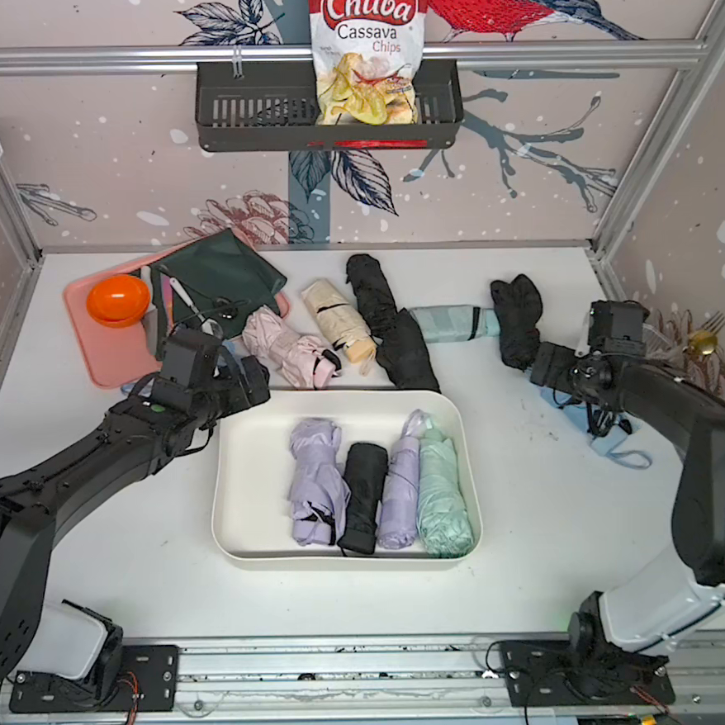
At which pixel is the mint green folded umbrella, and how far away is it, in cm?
(444, 528), 80.1 cm
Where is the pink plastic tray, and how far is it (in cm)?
(109, 353), 107.6 cm
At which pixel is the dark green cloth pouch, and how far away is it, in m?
(221, 267), 1.196 m
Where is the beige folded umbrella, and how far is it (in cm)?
(334, 318), 107.0 cm
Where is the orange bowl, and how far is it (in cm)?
(120, 301), 110.3 cm
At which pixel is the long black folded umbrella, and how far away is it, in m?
(402, 354), 1.010 m
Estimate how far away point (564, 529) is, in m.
0.866
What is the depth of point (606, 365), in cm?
71.5
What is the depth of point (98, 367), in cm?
104.6
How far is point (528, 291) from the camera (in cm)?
107.7
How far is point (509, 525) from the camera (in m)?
0.874
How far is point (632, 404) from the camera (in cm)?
66.7
